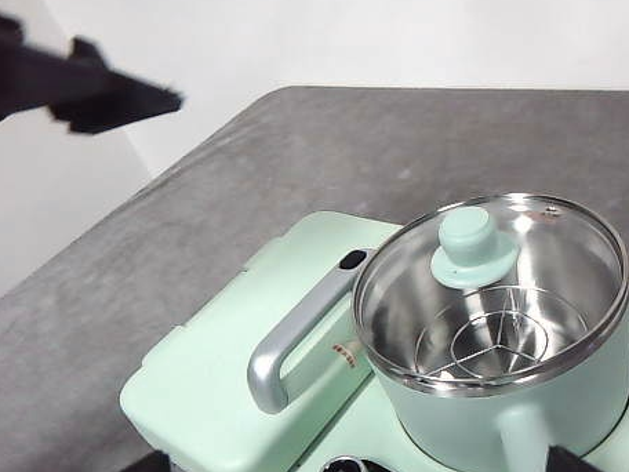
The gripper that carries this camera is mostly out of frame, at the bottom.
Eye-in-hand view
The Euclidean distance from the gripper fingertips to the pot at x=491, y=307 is 27.7 cm.
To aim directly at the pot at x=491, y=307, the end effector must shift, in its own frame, down.
